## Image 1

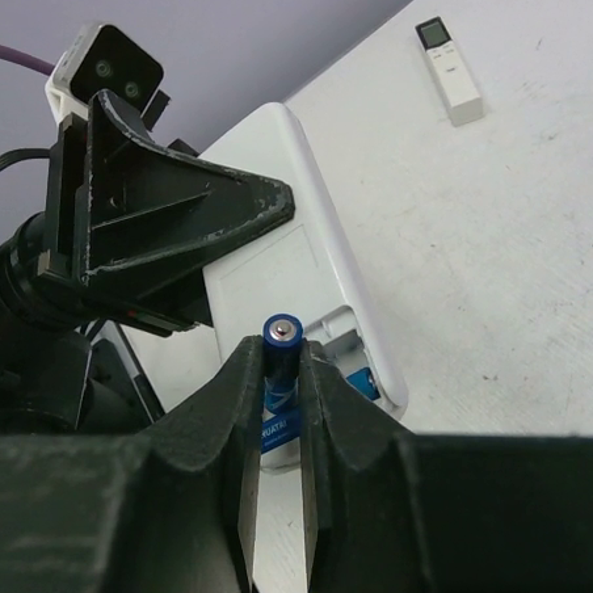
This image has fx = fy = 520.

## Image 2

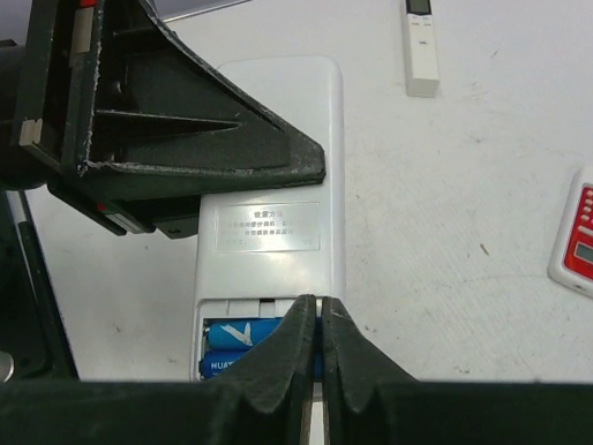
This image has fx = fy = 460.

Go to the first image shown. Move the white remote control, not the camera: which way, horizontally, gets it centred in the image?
left
